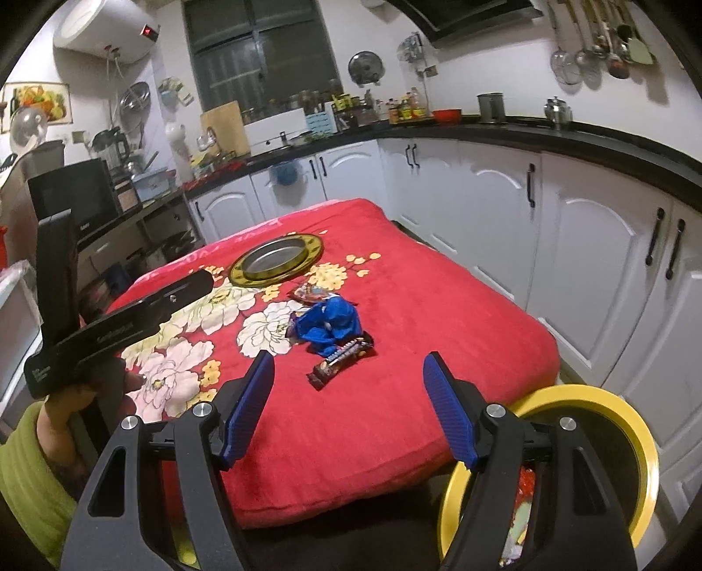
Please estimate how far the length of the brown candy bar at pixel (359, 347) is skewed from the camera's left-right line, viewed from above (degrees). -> 36°
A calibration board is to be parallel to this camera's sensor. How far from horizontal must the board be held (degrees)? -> 55°
